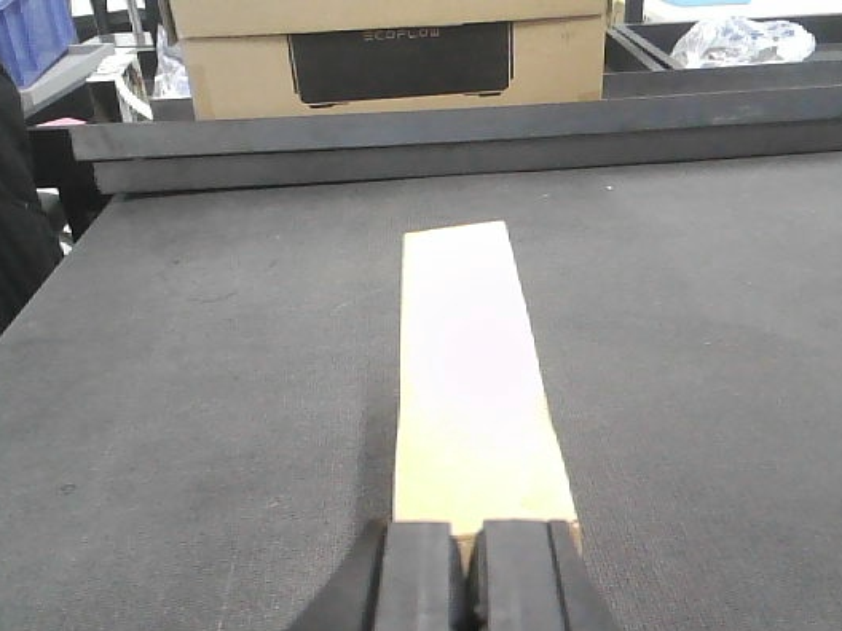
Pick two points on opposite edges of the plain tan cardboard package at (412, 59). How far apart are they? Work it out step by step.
Actual size ≈ 45.1 cm
Opposite edges: (187, 59), (601, 59)
Apparent size = 601 - 187 = 414 px
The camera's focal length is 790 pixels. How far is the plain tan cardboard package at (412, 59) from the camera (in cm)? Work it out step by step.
Distance from the camera = focal length * actual size / apparent size = 790 * 45.1 / 414 = 86.1 cm
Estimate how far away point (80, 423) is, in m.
0.530
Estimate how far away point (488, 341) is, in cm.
30.1
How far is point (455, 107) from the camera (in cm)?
89.2
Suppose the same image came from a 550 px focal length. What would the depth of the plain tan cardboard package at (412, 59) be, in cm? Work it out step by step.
Distance from the camera = focal length * actual size / apparent size = 550 * 45.1 / 414 = 59.9 cm
